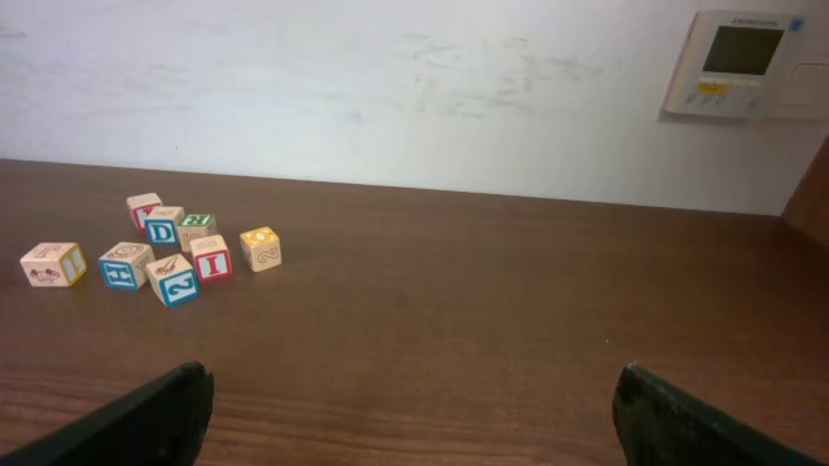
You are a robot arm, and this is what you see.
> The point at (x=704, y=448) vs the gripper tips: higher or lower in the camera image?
lower
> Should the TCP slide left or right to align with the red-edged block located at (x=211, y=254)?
left
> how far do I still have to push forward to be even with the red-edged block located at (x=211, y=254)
27.3 cm
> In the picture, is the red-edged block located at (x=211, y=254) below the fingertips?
no
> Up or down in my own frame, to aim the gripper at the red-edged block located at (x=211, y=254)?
down
